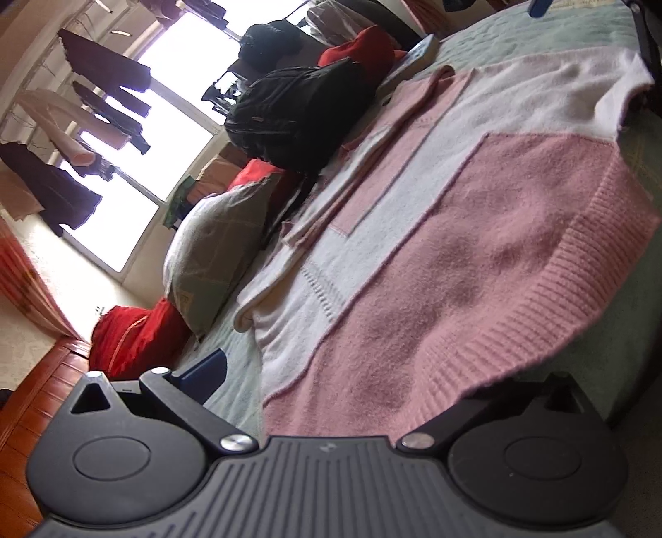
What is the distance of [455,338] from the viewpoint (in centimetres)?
13.3

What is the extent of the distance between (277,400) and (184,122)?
2.74 m

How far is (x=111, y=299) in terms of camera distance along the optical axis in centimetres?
205.5

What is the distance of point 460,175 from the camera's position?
213 millimetres

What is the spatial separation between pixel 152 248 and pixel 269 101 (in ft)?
7.05

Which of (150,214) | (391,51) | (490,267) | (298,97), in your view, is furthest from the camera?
(150,214)

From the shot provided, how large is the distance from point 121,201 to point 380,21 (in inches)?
98.06

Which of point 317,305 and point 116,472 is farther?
point 317,305

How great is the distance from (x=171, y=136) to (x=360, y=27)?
1767 mm

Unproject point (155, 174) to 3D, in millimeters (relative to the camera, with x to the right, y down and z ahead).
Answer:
(-1483, -897, 2259)

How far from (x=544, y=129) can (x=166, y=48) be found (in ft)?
10.10

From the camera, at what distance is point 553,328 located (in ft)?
0.27

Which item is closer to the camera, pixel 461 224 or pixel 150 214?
pixel 461 224

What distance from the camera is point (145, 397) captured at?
0.273ft

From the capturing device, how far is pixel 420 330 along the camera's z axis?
0.16m

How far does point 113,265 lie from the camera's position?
2.33 metres

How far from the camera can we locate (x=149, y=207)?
7.574ft

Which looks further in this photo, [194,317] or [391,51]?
[391,51]

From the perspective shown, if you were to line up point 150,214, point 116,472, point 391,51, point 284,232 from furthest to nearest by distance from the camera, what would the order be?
1. point 150,214
2. point 391,51
3. point 284,232
4. point 116,472

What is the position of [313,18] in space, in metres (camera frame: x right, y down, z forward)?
(-0.093, -1.794, 1.565)

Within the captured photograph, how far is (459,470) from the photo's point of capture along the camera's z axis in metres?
0.05

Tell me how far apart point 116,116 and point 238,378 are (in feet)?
6.83

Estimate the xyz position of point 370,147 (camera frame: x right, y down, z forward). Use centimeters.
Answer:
(5.9, -18.3, 40.1)
